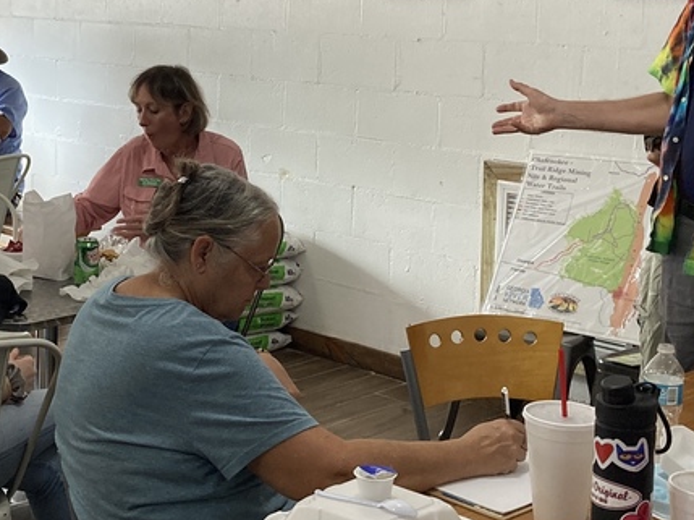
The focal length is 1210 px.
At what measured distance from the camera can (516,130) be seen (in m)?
3.03

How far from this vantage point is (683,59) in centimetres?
289

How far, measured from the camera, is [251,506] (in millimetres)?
1927

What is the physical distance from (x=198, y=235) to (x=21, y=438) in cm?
106

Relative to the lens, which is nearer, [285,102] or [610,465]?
[610,465]

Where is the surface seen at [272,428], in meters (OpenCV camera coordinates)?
(-0.11, 0.25, 1.84)

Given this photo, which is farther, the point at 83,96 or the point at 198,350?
the point at 83,96

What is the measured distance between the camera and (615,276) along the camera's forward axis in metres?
4.29

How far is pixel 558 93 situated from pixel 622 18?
1.23 ft

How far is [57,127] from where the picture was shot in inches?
265

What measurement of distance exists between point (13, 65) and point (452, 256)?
10.7ft

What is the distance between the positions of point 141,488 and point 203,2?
13.9 ft

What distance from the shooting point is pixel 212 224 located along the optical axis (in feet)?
6.46

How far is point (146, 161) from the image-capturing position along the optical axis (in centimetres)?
433

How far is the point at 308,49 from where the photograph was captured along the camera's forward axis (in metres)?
5.35

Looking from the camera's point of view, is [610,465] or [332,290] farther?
[332,290]

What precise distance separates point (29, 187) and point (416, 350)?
4.90 metres

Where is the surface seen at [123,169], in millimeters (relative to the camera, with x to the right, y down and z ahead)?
(-809, -327, 4325)

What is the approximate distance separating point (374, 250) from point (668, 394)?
306 cm

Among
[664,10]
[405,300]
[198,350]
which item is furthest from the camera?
[405,300]

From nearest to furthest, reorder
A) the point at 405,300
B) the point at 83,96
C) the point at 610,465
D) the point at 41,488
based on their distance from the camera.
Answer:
the point at 610,465, the point at 41,488, the point at 405,300, the point at 83,96

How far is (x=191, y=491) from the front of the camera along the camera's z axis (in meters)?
1.89

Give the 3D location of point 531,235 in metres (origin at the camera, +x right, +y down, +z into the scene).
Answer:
(0.67, -0.09, 4.52)
